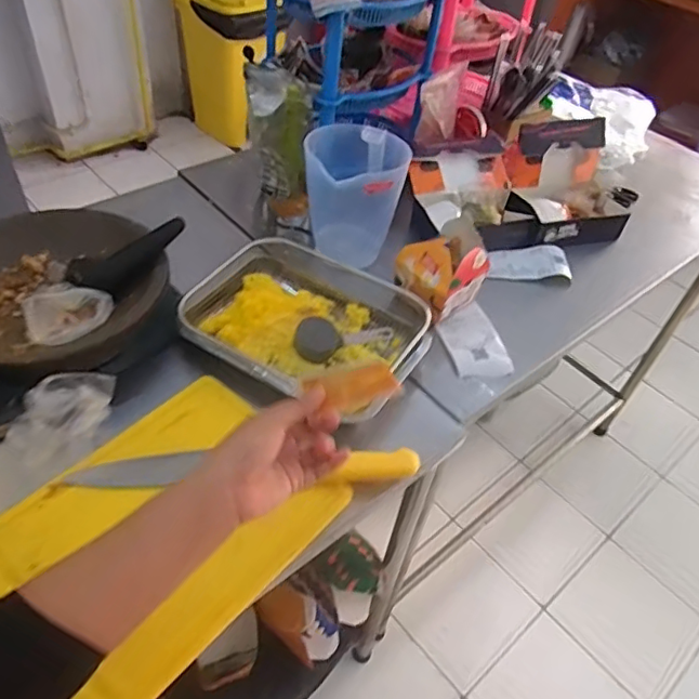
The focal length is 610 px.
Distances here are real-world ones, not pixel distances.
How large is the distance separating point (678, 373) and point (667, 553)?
0.66 metres

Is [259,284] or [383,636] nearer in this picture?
[259,284]

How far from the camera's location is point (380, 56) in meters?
1.14

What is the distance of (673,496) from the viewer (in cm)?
184.8

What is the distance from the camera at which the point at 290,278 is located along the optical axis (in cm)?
90.9

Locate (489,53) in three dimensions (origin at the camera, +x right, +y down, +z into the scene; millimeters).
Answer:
(268, -565, 1157)

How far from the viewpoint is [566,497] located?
174.2 centimetres

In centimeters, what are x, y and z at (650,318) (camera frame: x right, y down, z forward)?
(80.1, -8.2, 161.1)

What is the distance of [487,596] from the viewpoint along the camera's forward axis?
1.55 metres

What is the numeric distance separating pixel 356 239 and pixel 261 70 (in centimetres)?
30.8

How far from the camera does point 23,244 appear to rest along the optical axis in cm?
84.3

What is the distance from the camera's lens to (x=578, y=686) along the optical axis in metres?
1.41

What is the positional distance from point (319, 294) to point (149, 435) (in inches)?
12.21

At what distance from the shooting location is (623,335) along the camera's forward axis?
1668 millimetres

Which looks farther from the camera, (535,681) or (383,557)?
(535,681)

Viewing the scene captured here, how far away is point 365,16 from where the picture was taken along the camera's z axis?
3.102 feet

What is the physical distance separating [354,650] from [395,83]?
119.4 cm

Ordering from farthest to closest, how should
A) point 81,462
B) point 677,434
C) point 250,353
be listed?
point 677,434
point 250,353
point 81,462

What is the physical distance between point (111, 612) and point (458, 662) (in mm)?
1244

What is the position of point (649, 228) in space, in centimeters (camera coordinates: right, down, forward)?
(62.4, -25.1, 125.8)

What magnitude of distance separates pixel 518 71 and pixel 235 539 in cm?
101.5

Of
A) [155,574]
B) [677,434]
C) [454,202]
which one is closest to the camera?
[155,574]

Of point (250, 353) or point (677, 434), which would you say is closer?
point (250, 353)
